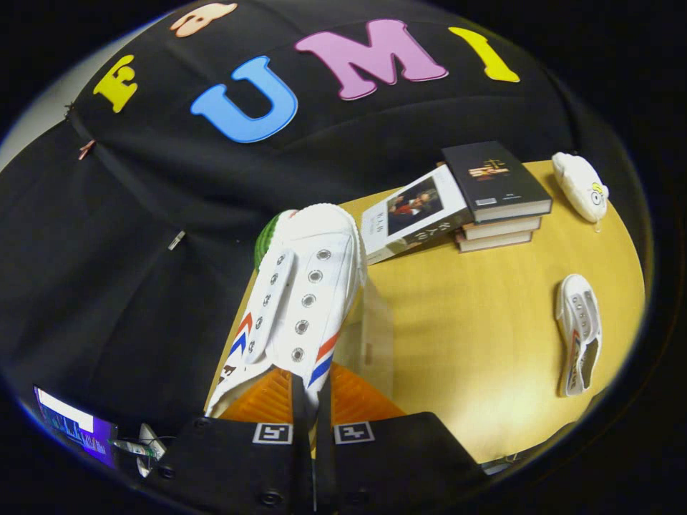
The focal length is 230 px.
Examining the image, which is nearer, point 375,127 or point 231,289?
point 375,127

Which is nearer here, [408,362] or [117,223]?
[408,362]

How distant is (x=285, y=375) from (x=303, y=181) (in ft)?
2.481

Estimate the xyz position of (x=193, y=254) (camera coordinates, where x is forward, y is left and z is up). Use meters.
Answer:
(0.927, 0.688, 0.020)

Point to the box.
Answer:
[377,348]

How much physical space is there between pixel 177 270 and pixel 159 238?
184mm

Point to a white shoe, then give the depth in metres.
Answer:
[301, 300], 0.136 metres

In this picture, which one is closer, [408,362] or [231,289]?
[408,362]

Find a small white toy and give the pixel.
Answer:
(580, 186)

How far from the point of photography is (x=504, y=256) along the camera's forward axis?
1.280ft

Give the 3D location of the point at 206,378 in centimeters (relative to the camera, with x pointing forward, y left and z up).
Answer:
(77.9, 59.1, -61.7)

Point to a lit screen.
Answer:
[74,425]

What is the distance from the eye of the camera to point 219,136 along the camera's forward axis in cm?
59.6

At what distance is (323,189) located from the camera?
0.791m

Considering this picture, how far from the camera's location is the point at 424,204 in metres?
0.445

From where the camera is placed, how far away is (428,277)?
453mm

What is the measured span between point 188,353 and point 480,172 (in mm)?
1208

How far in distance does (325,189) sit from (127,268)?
34.03 inches

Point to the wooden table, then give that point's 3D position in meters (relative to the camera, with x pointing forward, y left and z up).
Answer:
(479, 307), at (0.360, -0.244, -0.098)

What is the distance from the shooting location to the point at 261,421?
0.229ft

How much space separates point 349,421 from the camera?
0.240 ft

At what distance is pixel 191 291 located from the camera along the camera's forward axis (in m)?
0.873
